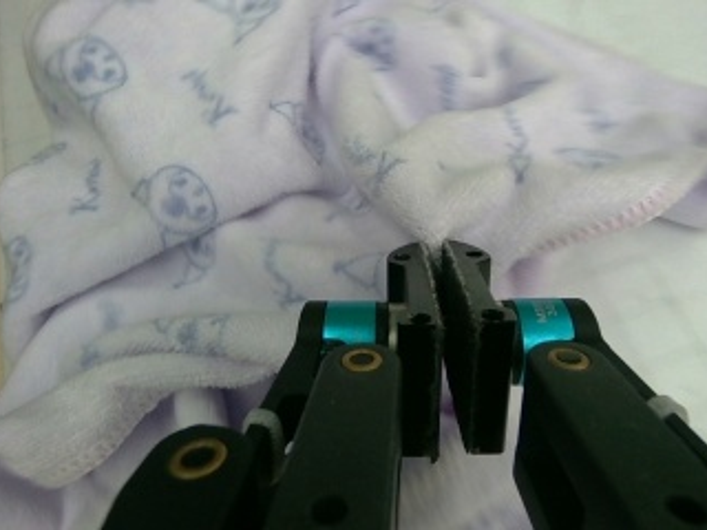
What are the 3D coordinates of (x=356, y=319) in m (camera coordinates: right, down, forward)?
(0.001, 0.010, 0.089)

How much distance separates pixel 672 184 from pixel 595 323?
10.9 cm

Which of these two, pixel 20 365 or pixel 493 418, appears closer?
pixel 493 418

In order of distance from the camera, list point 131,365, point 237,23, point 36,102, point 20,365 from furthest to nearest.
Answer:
1. point 36,102
2. point 237,23
3. point 20,365
4. point 131,365

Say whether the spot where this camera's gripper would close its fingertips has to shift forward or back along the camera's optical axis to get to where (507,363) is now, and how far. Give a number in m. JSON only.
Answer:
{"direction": "back", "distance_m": 0.031}

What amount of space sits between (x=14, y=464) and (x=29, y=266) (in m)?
0.079

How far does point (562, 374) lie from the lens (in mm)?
66

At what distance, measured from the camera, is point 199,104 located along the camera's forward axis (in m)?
0.181

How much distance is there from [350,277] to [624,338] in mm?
101

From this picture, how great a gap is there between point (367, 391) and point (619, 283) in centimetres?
14.8

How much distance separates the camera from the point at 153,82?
7.24 inches

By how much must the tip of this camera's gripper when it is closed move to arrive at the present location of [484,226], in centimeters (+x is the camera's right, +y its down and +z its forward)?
(2.8, -1.9, 4.7)

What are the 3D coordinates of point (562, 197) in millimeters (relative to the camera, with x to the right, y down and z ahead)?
(71, -23, 158)

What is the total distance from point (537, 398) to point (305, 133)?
14.1 centimetres

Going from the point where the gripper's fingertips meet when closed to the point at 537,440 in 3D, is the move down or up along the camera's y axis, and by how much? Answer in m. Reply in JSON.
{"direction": "down", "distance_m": 0.020}

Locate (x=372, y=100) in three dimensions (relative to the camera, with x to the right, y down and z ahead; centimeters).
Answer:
(0.7, -6.3, 18.4)

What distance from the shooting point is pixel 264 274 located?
0.169m

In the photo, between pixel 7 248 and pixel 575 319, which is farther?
pixel 7 248

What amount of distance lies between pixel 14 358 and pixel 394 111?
0.544 ft

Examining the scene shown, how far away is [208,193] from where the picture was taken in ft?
0.562

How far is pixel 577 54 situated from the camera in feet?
0.629

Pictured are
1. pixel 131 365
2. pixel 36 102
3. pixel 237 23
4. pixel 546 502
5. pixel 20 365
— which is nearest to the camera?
pixel 546 502

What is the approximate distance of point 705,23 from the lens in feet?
0.739

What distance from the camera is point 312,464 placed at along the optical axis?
0.052 metres

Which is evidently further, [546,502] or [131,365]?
[131,365]

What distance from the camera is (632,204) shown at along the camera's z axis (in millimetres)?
156

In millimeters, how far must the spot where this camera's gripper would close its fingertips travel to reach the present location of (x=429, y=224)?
40
